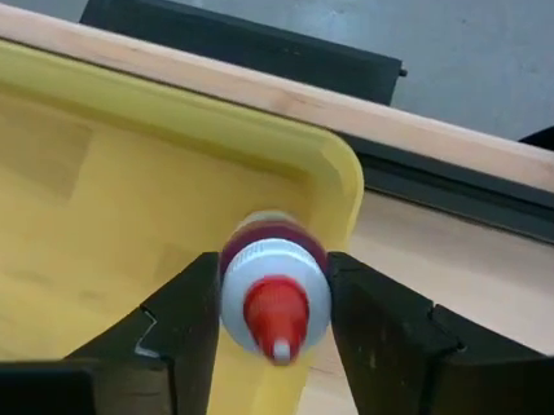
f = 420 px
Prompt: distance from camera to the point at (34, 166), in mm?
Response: approx. 209 millimetres

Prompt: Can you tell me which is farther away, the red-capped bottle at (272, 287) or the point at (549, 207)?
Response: the point at (549, 207)

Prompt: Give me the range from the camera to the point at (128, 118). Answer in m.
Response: approx. 0.195 metres

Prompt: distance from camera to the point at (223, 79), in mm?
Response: approx. 211 millimetres

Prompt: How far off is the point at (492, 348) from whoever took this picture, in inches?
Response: approx. 2.6 inches

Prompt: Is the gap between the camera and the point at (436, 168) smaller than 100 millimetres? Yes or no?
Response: no

